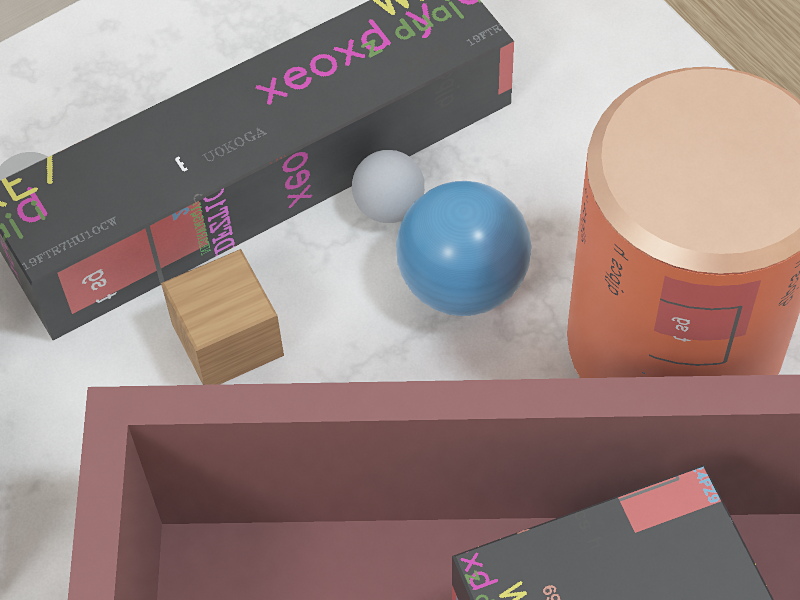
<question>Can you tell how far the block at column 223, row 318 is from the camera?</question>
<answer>Close to 58.9 centimeters.</answer>
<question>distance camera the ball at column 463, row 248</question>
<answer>58.5 centimeters, roughly.</answer>
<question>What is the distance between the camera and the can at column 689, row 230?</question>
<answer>The can at column 689, row 230 sits about 50.7 centimeters away.</answer>
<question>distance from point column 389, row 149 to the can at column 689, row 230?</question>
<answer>Estimated: 16.6 centimeters.</answer>
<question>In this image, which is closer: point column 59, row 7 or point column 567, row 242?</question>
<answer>Point column 567, row 242 is closer to the camera.</answer>
